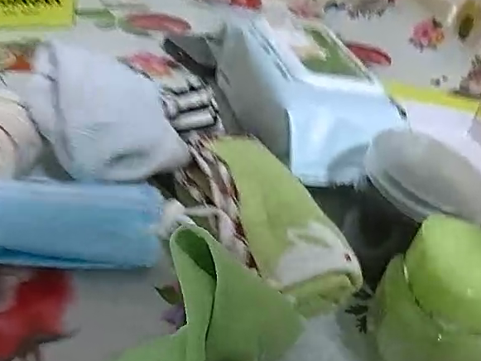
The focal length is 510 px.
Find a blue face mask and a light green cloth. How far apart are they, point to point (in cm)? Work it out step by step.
Blue face mask: at (58, 228), depth: about 20.4 cm
Light green cloth: at (232, 311), depth: about 12.9 cm
Difference across the image: about 6.9 cm
Depth difference = 20.4 - 12.9 = 7.5 cm
Total distance = sqrt(difference across the image^2 + depth difference^2) = sqrt(6.9^2 + 7.5^2) = 10.2 cm
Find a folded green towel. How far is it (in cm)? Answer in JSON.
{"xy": [290, 228], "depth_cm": 21.4}
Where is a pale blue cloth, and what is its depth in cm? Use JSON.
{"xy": [99, 121], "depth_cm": 21.0}
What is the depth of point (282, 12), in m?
0.610
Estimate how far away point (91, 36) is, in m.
0.430
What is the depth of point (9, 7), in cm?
40.9
